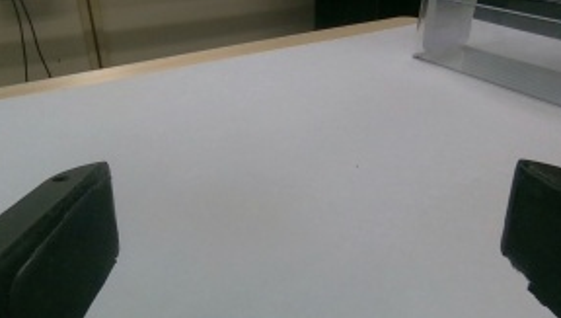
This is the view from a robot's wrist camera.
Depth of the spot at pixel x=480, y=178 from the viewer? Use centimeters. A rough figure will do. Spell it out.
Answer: twenty-nine centimetres
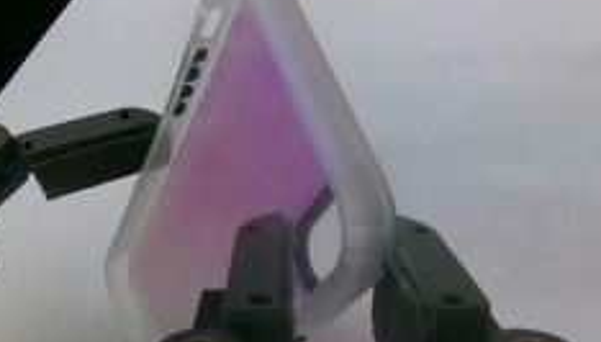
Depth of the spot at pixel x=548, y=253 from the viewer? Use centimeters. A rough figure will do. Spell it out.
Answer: eighteen centimetres
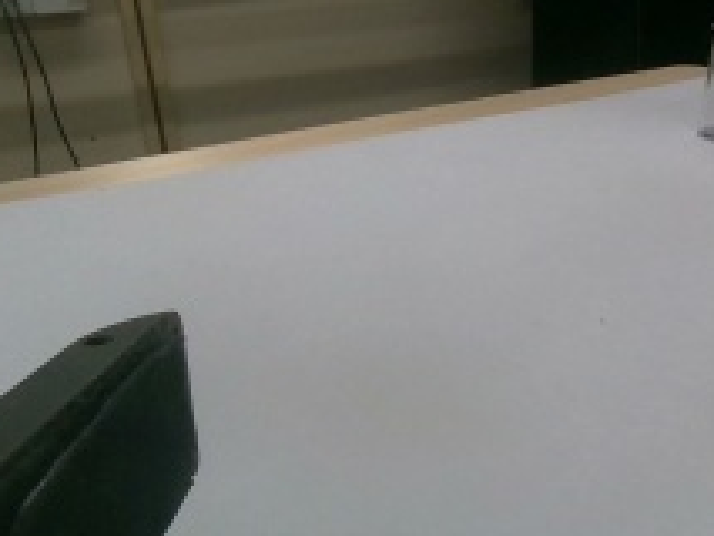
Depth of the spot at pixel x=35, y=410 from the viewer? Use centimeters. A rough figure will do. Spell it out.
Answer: seven centimetres
